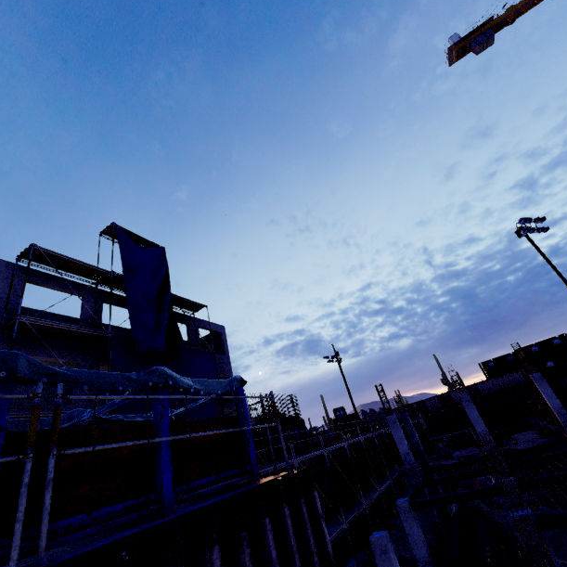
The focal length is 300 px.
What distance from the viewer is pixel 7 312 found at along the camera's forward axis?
538 inches

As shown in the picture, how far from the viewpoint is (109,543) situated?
2.66 m

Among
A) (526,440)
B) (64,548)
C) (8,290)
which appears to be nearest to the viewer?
(64,548)

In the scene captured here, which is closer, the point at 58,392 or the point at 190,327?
the point at 58,392

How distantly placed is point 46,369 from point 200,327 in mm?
22386

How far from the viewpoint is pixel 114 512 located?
156 inches

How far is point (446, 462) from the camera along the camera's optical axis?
2330cm

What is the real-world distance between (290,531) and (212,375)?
17.6 m

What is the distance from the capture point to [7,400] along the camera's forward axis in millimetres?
2784

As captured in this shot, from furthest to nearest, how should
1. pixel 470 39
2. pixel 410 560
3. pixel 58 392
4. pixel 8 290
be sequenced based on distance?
pixel 470 39, pixel 410 560, pixel 8 290, pixel 58 392

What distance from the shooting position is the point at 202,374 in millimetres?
19974

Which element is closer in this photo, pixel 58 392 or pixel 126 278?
pixel 58 392

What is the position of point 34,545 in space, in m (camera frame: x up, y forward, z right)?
(-3.94, 4.40, -3.74)

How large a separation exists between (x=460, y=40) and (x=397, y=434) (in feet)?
191

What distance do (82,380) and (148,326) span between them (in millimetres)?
15201

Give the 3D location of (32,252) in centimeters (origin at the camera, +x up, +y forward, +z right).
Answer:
(153, 1491, -1273)

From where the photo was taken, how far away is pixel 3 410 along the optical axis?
272 centimetres

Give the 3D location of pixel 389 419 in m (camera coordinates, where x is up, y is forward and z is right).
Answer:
(-9.78, 21.28, 7.52)

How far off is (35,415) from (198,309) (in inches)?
874

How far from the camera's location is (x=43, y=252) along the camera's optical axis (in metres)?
14.6

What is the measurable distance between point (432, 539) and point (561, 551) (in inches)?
268

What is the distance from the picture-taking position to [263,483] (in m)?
4.54

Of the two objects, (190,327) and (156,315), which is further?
(190,327)
